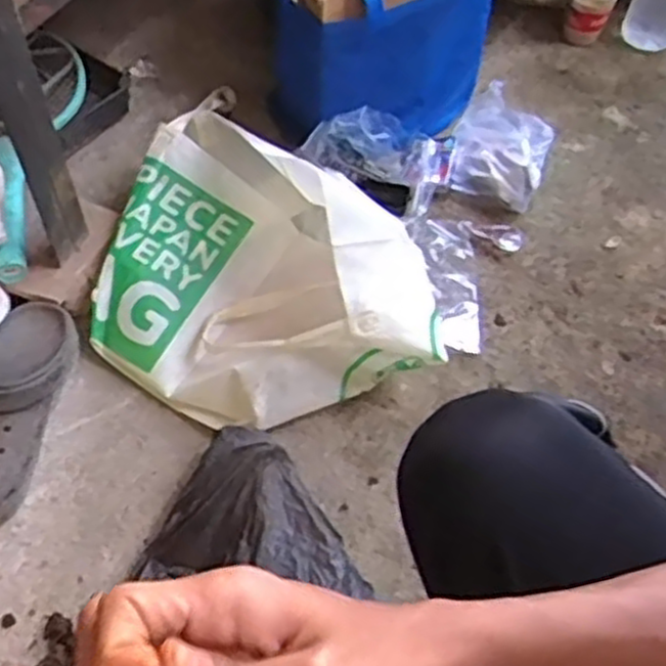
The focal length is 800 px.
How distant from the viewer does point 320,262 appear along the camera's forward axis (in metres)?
0.996

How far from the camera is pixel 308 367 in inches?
33.41

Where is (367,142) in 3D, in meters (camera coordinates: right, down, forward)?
(0.045, -0.248, 1.024)

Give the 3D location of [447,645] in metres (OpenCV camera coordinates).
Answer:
(0.042, 0.113, 0.304)

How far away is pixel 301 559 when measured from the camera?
758 millimetres

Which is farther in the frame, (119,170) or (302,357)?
(119,170)

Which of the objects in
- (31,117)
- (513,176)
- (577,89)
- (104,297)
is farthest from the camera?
(577,89)

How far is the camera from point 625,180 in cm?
109.0

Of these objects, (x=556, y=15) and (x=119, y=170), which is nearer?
(x=119, y=170)

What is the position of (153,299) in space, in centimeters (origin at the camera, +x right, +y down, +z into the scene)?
(-20.0, -3.9, 89.2)

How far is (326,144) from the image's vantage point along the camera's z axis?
1.026 metres

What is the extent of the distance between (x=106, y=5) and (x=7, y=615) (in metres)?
0.903

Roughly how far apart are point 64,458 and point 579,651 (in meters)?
0.634

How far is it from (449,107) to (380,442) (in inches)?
19.47

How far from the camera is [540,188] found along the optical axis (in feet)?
3.577

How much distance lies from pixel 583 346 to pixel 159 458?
49.7cm

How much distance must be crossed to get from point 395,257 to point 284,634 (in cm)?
62.7

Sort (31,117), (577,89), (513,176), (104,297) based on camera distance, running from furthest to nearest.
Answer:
(577,89)
(513,176)
(104,297)
(31,117)

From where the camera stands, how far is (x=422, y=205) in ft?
3.335

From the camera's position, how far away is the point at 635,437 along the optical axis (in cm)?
87.8

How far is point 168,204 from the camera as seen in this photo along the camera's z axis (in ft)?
3.074

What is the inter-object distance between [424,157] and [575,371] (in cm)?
33.9

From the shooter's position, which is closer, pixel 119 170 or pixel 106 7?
pixel 119 170
